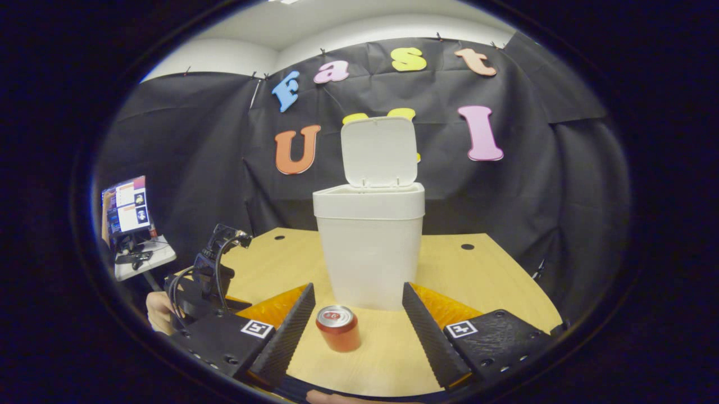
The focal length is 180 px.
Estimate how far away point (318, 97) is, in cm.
82.1
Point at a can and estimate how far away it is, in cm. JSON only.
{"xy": [335, 321], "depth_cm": 19.9}
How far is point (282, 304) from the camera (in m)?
0.10
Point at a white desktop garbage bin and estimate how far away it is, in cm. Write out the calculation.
Location: (368, 209)
Endpoints: (314, 213), (424, 213)
Apparent size = 424 − 314 = 110 px
Actual size ≈ 18.0 cm
Depth = focal length × actual size ÷ apparent size = 180 × 18.0 ÷ 110 = 29.5 cm
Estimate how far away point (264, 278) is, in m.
0.45
